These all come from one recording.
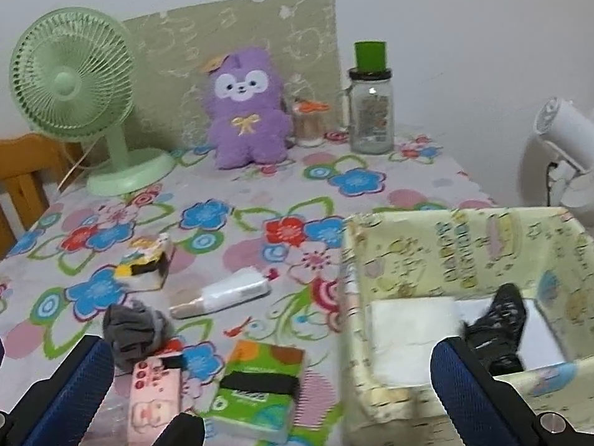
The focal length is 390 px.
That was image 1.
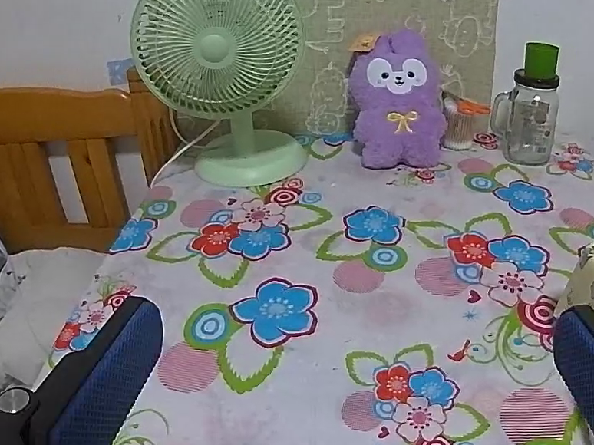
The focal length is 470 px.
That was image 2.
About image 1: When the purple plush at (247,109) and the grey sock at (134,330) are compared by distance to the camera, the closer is the grey sock.
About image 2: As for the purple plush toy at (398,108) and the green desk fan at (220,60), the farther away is the purple plush toy.
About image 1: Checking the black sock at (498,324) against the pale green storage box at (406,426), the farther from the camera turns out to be the black sock.
